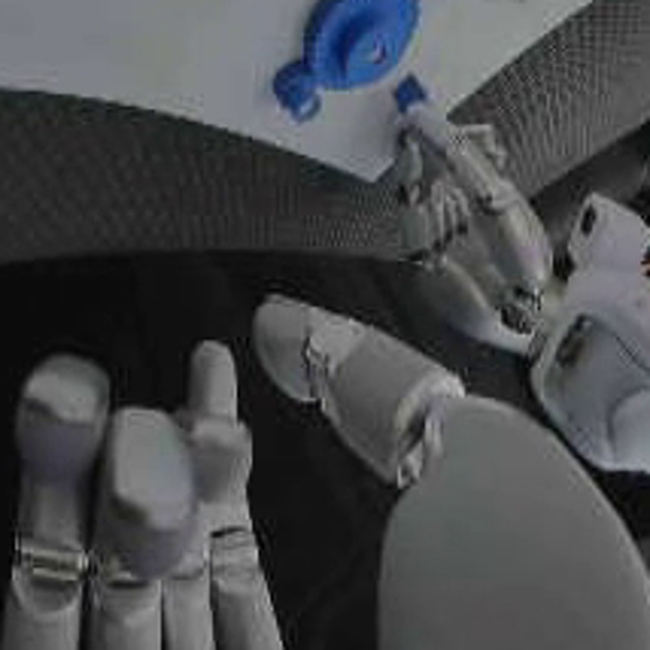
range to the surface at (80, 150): 6.8 inches
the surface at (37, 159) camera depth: 6.2 inches
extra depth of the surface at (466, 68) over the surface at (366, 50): 3.5 inches
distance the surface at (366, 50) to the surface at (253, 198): 5.4 inches
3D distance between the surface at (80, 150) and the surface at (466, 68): 9.8 inches
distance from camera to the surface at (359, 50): 7.2 inches
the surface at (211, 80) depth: 7.3 inches
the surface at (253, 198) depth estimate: 11.9 inches
